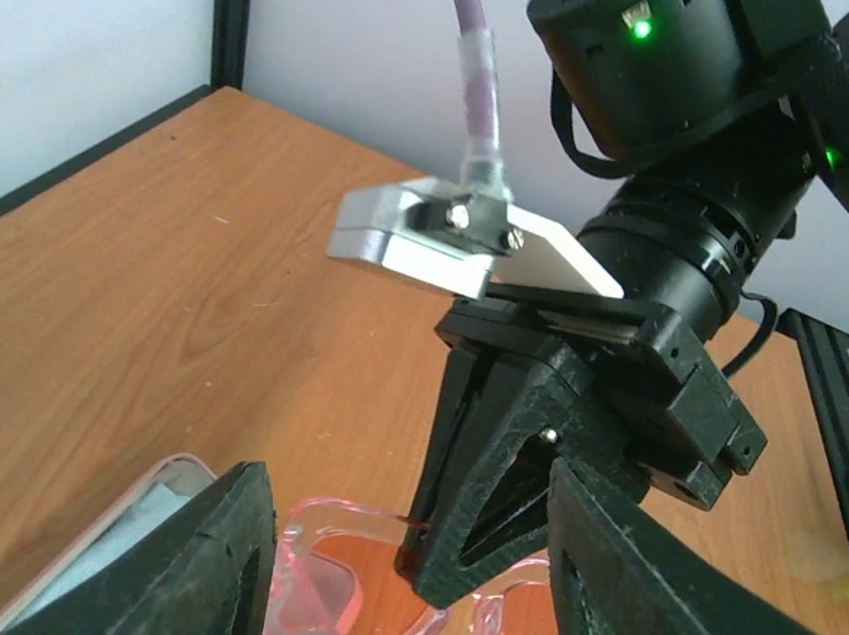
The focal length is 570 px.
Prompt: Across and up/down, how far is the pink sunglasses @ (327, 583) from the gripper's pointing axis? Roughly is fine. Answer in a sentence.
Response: You'd move 0.04 m to the left and 0.18 m down.

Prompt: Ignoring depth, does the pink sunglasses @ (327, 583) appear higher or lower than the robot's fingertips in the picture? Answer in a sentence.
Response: The pink sunglasses @ (327, 583) is lower in the picture.

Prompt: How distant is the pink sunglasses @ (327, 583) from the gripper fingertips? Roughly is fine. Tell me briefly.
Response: 0.22 m from the fingertips.

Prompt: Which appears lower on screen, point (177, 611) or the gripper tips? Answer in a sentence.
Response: In the photo, point (177, 611) appears lower than the gripper tips.

